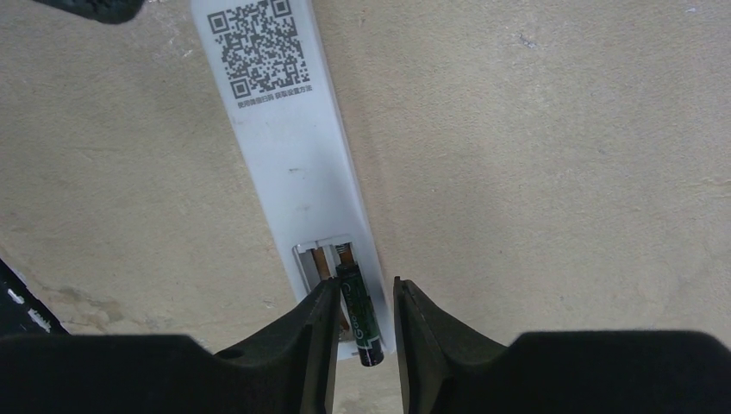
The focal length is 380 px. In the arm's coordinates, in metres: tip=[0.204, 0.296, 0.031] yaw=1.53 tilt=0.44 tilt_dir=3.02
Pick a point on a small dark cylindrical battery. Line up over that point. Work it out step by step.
Small dark cylindrical battery: pixel (364, 325)
Spot straight below the gripper: (367, 278)
Offset right in the image ~ -0.002 m
Offset up in the image ~ -0.020 m
Image right, in the arm's axes = (cos(yaw), sin(yaw)) = (cos(1.53), sin(1.53)) = (0.041, 0.999)
Image up, in the arm's axes = (-sin(yaw), cos(yaw)) = (-0.999, 0.041)
Move = offset right * image right + offset up * image up = -0.002 * (0.041, 0.999) + (-0.020) * (-0.999, 0.041) = (0.020, -0.003) m
New position = tip + move = (0.204, 0.296) + (0.020, -0.003) = (0.224, 0.293) m
Length of the move = sqrt(0.020**2 + (-0.003)**2) = 0.02022 m
Already lined up (within 0.02 m)? 0.02022 >= 0.02, so no
